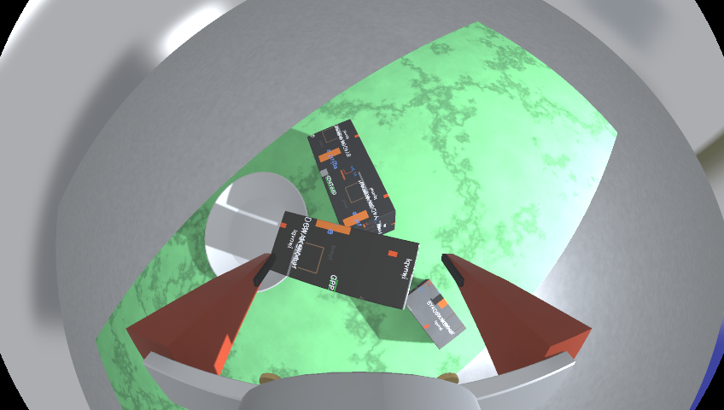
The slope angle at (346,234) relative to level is 0°.
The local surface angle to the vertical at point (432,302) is 90°.
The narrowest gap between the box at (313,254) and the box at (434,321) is 0.4 cm.
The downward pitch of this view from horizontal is 70°.
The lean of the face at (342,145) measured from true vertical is 90°.
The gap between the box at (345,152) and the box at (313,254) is 0.7 cm.
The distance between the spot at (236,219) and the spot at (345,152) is 27.6 cm.
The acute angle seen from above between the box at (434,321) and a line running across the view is 55°.
